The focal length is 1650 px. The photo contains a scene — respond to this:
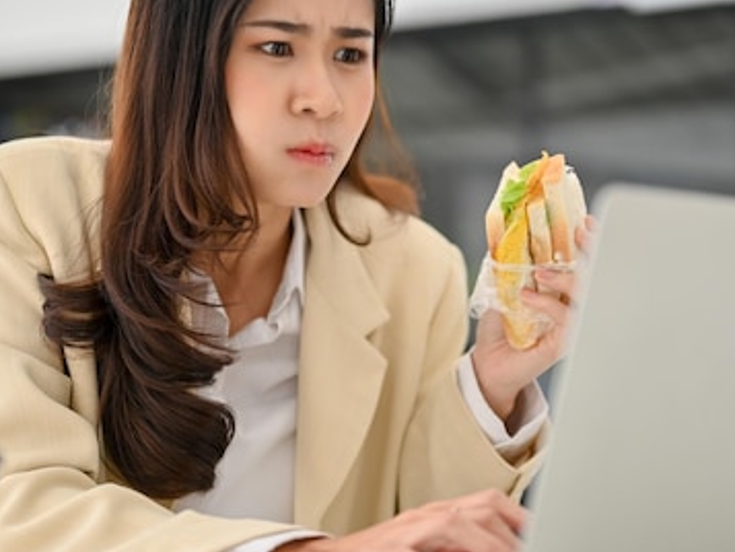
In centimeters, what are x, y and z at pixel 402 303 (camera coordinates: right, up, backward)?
(4, -3, -183)

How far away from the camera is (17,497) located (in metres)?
1.36

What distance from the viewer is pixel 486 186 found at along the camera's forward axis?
6357 millimetres

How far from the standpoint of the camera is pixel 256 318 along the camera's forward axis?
1.77 meters

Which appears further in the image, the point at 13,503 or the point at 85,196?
the point at 85,196

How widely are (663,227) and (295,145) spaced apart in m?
0.71

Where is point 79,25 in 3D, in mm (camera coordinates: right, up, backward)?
(-1123, 975, -6425)

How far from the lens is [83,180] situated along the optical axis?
1646 mm

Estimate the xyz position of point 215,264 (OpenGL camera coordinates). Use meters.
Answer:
(-0.16, 0.01, -1.72)

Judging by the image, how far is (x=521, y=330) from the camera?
150cm

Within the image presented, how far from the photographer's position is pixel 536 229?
54.3 inches

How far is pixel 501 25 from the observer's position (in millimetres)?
6283

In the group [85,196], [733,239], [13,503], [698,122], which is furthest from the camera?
[698,122]

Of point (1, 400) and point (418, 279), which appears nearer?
point (1, 400)

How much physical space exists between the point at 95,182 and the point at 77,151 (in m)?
0.05

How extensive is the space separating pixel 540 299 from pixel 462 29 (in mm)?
5063

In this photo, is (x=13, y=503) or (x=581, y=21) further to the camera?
(x=581, y=21)

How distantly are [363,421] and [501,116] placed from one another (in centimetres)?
471

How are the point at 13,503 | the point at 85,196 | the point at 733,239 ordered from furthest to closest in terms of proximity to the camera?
the point at 85,196, the point at 13,503, the point at 733,239

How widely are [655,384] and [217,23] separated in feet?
2.47

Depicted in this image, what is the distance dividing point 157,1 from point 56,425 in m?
0.46

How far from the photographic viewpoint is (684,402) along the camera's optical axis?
1000 millimetres

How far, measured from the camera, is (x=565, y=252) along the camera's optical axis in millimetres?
1381
